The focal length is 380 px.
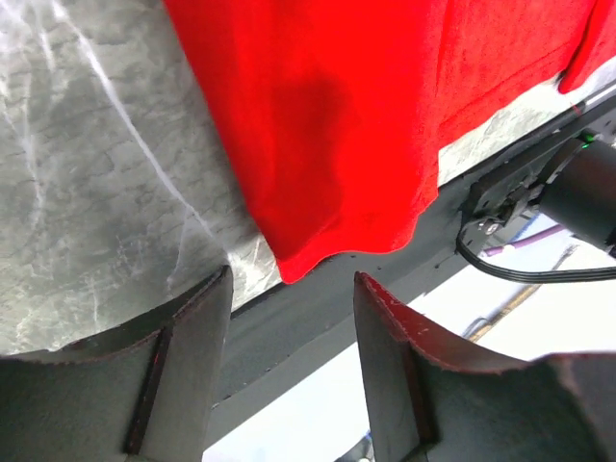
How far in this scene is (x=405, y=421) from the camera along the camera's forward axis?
7.0cm

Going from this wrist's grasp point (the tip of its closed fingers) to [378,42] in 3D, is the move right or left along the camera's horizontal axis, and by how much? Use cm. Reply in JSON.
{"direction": "right", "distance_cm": 2.5}

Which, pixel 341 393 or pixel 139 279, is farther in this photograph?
pixel 341 393

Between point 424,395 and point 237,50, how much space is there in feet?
0.280

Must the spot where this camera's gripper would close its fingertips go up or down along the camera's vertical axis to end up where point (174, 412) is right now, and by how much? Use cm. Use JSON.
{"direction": "down", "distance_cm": 2.4}

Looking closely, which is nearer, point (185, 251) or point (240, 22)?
point (240, 22)

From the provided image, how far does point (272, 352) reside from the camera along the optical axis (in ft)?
0.698

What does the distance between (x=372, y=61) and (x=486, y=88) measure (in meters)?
0.094

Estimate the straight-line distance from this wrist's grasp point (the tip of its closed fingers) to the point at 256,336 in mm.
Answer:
60

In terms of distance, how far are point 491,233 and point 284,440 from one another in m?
0.257

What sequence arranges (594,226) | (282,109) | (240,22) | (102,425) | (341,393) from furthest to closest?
(341,393)
(594,226)
(282,109)
(240,22)
(102,425)

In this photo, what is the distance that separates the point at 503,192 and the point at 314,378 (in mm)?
189

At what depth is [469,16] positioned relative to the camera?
13.3 cm

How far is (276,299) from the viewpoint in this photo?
18.4cm

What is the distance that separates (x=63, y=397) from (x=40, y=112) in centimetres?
6.1

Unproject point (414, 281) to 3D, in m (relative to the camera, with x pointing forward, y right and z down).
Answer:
(0.275, 0.079, 0.035)

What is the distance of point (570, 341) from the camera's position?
31.59 inches

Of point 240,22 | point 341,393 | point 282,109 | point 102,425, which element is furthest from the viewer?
point 341,393

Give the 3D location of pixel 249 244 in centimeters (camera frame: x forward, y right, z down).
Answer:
(14.8, -2.2, 0.5)

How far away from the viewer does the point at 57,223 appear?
98mm

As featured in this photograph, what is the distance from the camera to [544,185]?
0.883 ft

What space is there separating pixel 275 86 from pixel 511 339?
828 millimetres

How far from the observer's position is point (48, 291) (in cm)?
10.9

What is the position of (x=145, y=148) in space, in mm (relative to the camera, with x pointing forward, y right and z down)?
(99, -42, -22)

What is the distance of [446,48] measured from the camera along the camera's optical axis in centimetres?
13.4

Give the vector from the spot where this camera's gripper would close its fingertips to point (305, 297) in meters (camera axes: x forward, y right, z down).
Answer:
(0.049, 0.005, 0.016)

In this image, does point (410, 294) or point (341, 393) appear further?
point (341, 393)
